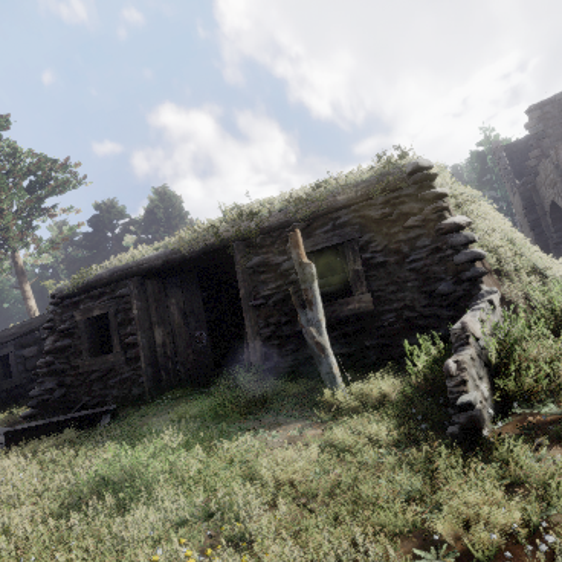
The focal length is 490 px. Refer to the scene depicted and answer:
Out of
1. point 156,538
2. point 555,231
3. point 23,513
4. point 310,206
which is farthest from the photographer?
point 555,231

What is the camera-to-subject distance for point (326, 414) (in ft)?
18.8

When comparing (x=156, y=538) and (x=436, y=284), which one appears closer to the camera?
(x=156, y=538)

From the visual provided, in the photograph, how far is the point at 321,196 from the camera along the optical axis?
7.90m

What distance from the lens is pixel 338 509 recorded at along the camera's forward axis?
11.1 ft

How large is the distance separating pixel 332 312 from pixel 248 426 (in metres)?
2.56

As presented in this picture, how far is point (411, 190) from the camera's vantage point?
7.25m

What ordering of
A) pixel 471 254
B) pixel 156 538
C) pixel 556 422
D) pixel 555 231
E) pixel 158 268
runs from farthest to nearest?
pixel 555 231 > pixel 158 268 > pixel 471 254 > pixel 556 422 > pixel 156 538

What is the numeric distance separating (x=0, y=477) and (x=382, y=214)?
6.26 metres

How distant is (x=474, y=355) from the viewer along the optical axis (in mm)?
4548

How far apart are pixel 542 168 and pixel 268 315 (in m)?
21.0

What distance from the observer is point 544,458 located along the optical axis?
319 cm

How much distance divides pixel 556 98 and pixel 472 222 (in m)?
24.7

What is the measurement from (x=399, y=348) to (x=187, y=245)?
425 centimetres

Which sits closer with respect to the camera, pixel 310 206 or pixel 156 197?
pixel 310 206

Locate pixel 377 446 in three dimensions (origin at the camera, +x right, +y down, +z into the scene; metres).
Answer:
(0.90, 1.54, 4.39)

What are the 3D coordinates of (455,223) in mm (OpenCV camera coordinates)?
(2419, -775, 6725)

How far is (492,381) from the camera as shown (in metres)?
4.72

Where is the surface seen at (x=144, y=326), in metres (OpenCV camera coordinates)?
(-2.73, 0.93, 9.86)

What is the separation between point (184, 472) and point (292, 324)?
389cm

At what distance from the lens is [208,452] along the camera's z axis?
5009 millimetres

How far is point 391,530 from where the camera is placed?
306 centimetres

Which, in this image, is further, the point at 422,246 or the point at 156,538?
the point at 422,246
